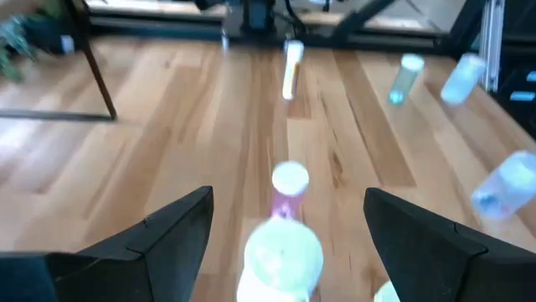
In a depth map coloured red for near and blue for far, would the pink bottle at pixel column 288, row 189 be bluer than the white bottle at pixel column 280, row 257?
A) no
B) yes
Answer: B)
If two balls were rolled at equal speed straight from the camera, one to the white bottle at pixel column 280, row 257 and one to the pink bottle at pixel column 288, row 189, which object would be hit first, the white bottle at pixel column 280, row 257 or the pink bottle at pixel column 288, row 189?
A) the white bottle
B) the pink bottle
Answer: A)
